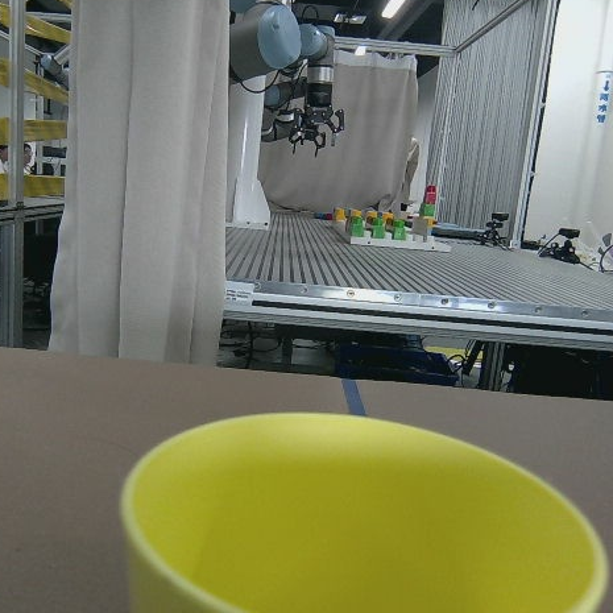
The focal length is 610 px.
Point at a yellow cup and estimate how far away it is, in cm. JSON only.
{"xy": [248, 534], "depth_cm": 15.3}
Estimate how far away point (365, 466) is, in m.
0.162
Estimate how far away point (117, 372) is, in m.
0.424
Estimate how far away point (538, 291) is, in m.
1.176
